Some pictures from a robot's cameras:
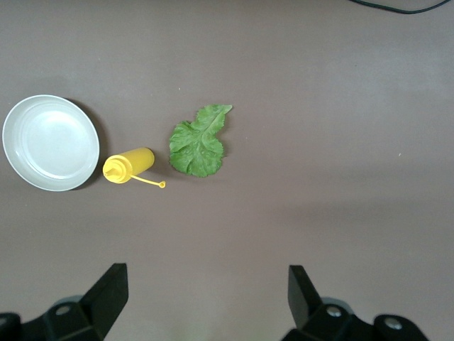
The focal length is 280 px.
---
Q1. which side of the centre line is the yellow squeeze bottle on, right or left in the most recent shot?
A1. left

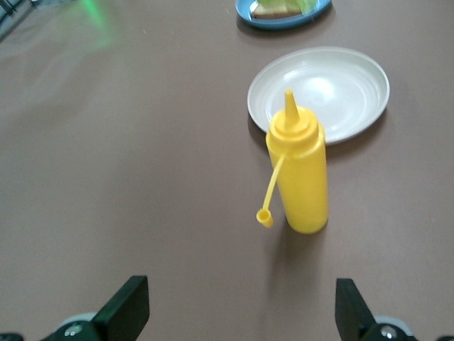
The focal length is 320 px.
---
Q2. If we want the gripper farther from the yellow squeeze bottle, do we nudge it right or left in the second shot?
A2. left

